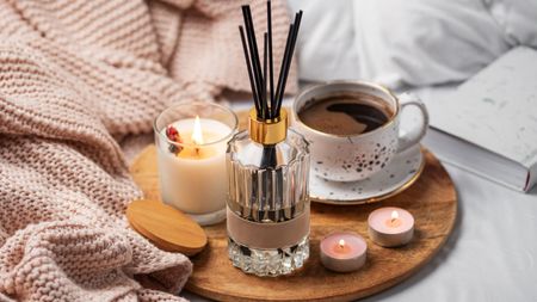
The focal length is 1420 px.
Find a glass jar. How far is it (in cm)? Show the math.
Pixel: (267, 204)
Edges: (267, 146), (269, 275)
Apparent span = √((269 - 267)² + (275 - 146)²) = 129 px
Physical span ≈ 10.6 cm
Distance from the camera = focal length × physical span / apparent span = 1420 × 10.6 / 129 = 116.7 cm
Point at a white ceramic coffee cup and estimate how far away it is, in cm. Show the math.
Pixel: (359, 145)
Edges: (307, 140), (427, 123)
Apparent span = √((427 - 307)² + (140 - 123)²) = 121 px
Physical span ≈ 10.7 cm
Distance from the camera = focal length × physical span / apparent span = 1420 × 10.7 / 121 = 125.6 cm
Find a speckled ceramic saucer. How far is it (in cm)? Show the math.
Pixel: (372, 184)
Edges: (312, 201), (424, 165)
Apparent span = √((424 - 312)² + (201 - 165)²) = 118 px
Physical span ≈ 10.6 cm
Distance from the camera = focal length × physical span / apparent span = 1420 × 10.6 / 118 = 127.6 cm
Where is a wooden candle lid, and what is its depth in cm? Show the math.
Pixel: (166, 227)
Edges: (127, 208), (204, 246)
Apparent span = √((204 - 127)² + (246 - 208)²) = 86 px
Physical span ≈ 7.3 cm
Distance from the camera = focal length × physical span / apparent span = 1420 × 7.3 / 86 = 120.5 cm
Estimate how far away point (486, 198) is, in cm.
128.6
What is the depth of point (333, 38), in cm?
144.9
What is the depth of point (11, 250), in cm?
111.9
